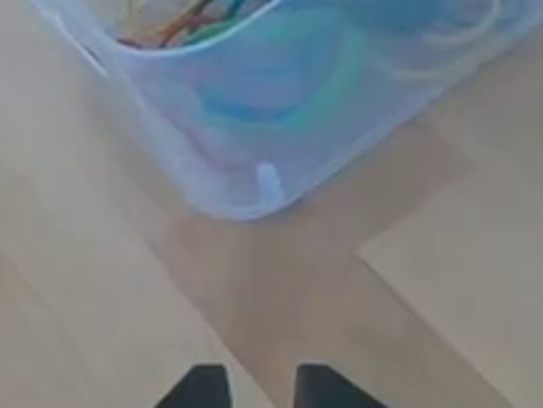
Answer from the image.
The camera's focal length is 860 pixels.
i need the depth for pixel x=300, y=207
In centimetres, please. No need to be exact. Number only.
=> 28
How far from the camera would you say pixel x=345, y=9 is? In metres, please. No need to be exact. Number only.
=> 0.23
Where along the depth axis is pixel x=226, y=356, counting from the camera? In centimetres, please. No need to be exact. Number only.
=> 25
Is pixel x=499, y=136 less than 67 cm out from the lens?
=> Yes
